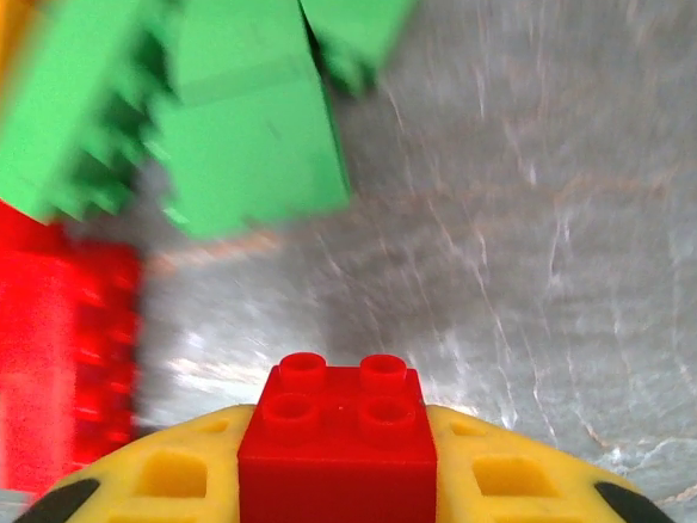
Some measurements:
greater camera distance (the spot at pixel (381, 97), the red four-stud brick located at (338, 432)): The spot at pixel (381, 97)
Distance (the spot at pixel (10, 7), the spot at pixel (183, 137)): 0.050 m
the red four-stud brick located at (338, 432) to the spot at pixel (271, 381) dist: 0.021 m
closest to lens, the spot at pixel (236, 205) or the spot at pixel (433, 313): The spot at pixel (236, 205)
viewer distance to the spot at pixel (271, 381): 0.085 m
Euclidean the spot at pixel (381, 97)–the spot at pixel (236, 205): 0.054 m
